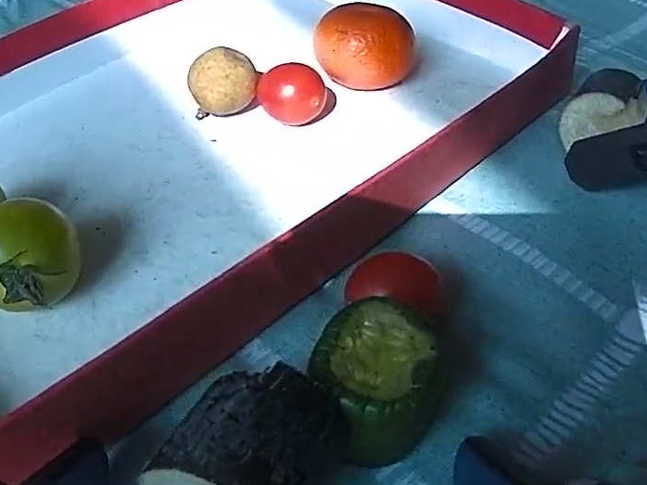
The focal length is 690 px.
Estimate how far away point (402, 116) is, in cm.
27.9
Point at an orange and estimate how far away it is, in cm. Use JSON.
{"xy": [361, 43], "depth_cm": 27.3}
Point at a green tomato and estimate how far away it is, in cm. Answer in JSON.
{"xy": [21, 248], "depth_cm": 18.2}
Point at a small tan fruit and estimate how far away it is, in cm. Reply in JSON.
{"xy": [222, 77], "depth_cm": 26.4}
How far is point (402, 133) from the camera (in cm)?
27.0
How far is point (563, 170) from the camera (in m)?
0.250
